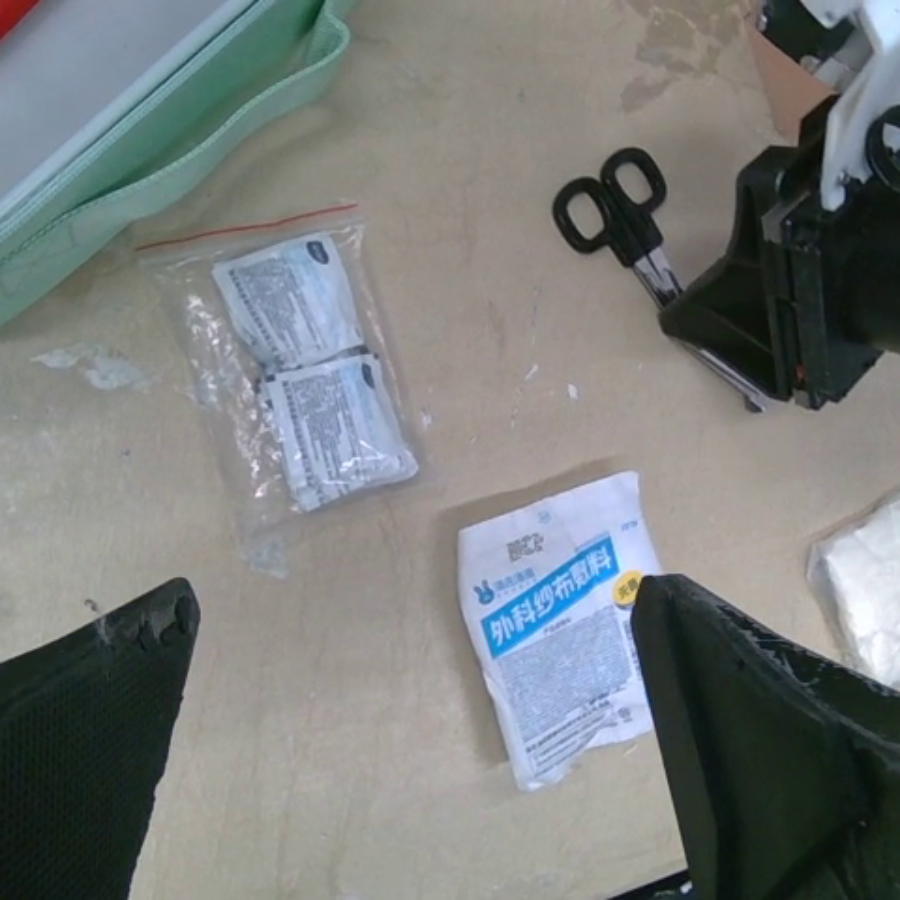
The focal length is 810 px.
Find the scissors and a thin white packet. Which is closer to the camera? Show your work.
Scissors: at (629, 235), depth: about 37.8 cm
Thin white packet: at (557, 561), depth: about 34.2 cm
Depths: 34.2 < 37.8
Closer: thin white packet
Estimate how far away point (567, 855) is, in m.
0.357
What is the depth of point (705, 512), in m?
0.392
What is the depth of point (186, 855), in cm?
30.0
